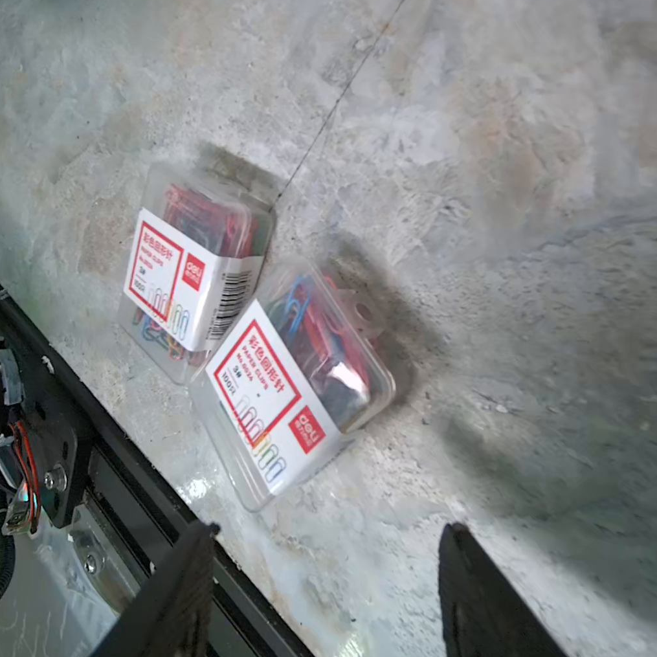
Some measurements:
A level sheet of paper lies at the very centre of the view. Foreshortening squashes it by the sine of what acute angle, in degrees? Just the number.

56

